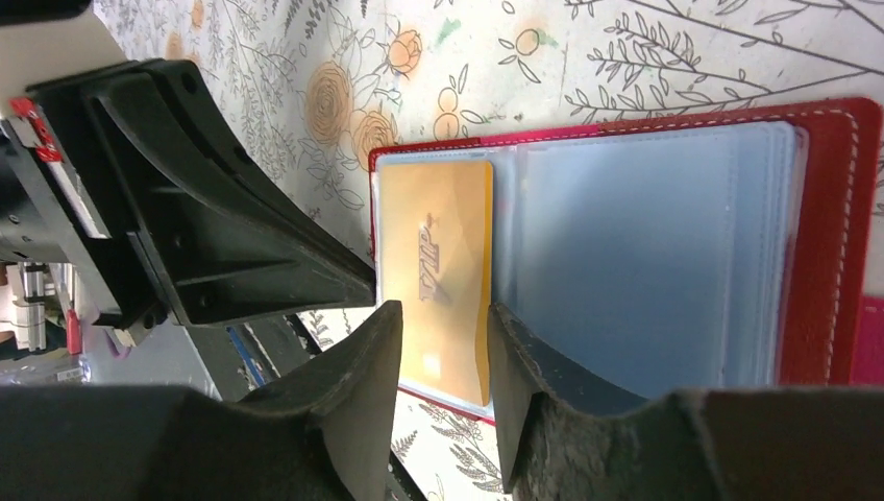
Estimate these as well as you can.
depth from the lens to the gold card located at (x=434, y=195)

0.164 m

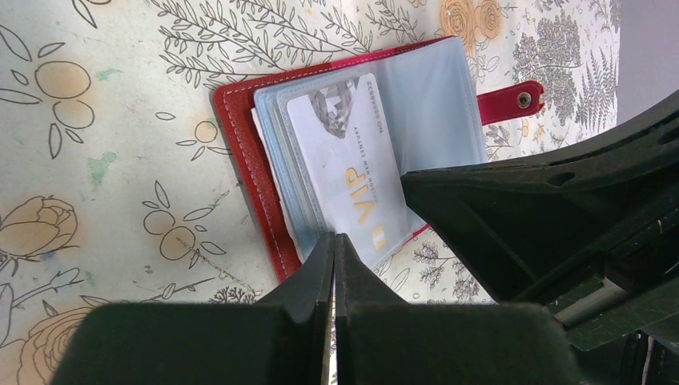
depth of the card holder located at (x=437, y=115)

0.193 m

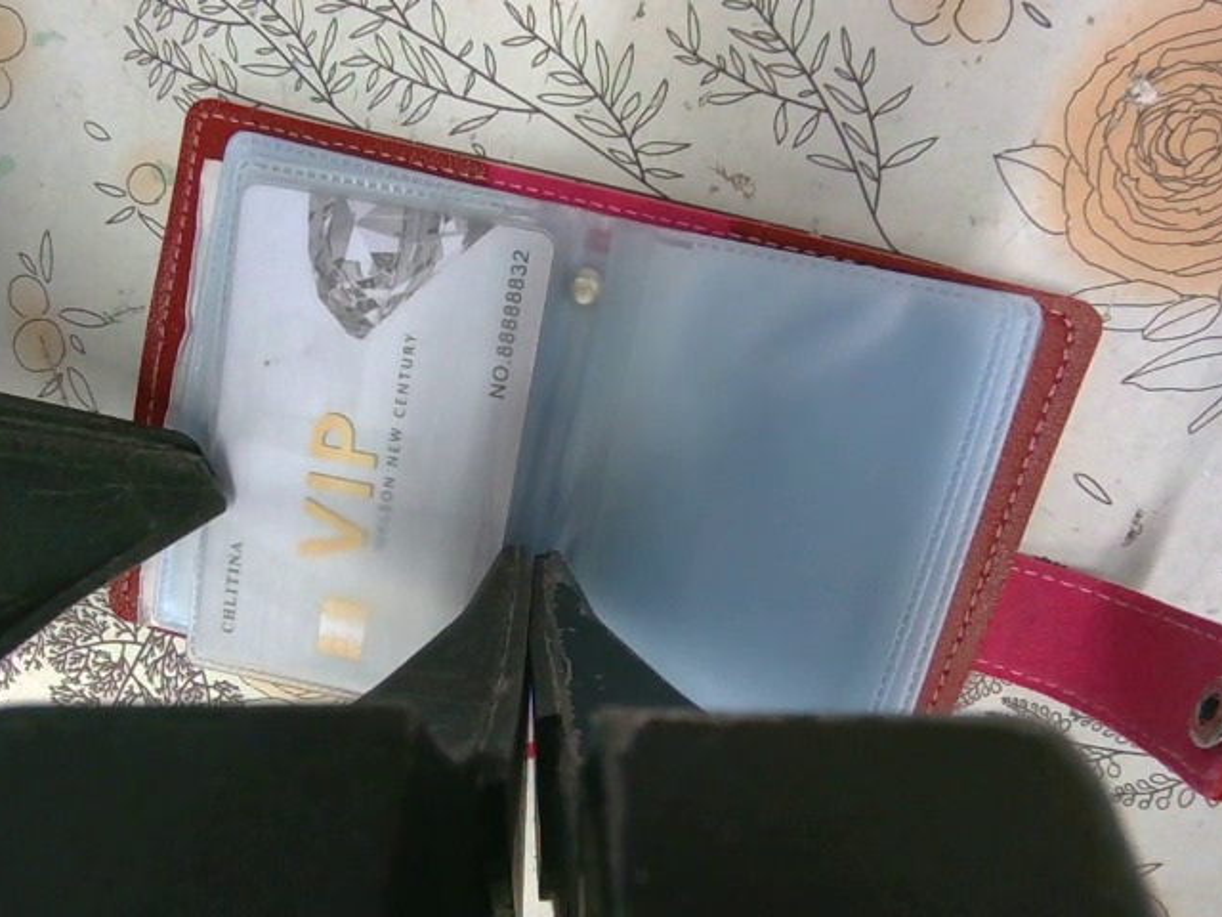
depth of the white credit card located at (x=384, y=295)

0.138 m

